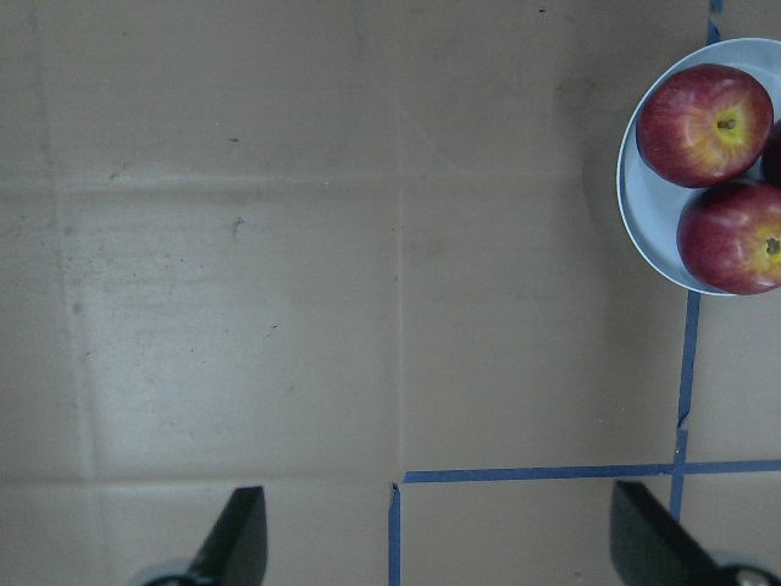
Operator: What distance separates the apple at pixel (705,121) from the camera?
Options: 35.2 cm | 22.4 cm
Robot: 35.2 cm
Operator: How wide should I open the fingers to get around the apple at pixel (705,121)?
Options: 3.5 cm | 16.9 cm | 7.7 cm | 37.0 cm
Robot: 7.7 cm
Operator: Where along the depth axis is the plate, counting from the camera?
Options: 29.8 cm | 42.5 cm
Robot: 42.5 cm
